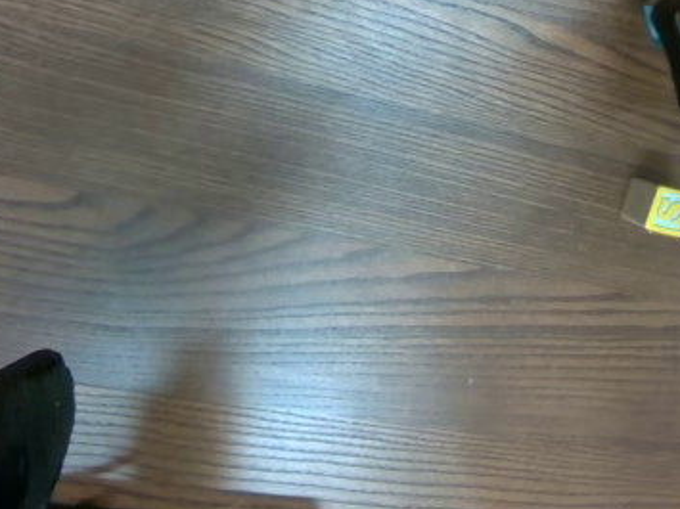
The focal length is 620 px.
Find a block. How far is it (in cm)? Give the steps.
Pixel: (659, 205)
Opposite edges: (651, 230), (664, 186)
Size in the image = √((664 − 651)² + (230 − 186)²) = 46 px
Actual size ≈ 2.9 cm
Distance from the camera = focal length × actual size / size in the image = 620 × 2.9 / 46 = 39.1 cm
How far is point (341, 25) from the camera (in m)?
0.369
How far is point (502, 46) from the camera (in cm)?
38.9
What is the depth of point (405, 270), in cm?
40.6
